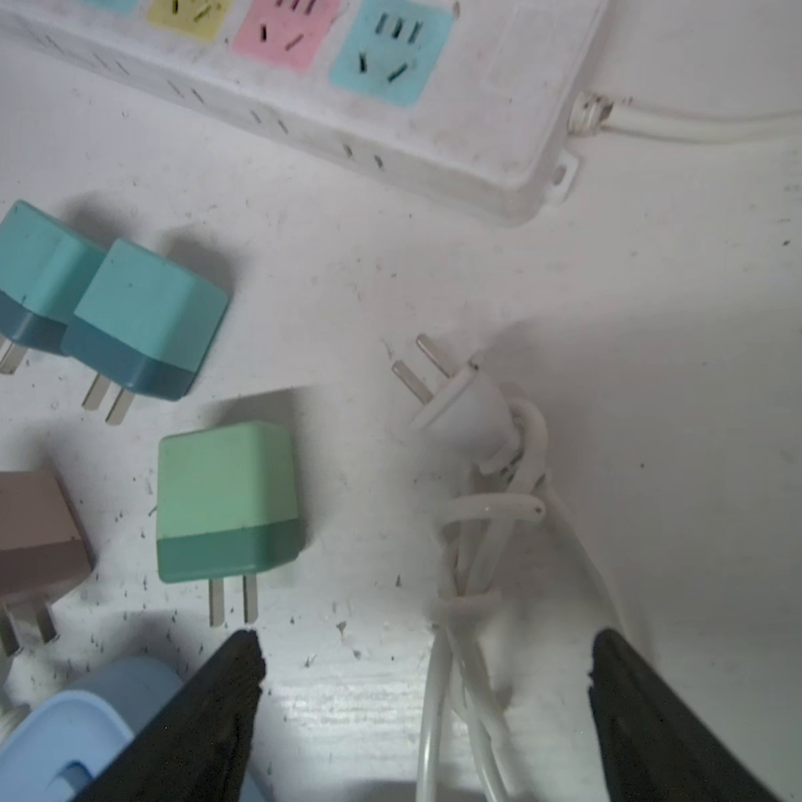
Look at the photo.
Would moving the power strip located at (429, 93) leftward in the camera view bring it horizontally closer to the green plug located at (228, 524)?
yes
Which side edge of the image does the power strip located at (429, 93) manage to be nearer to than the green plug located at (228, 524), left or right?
right
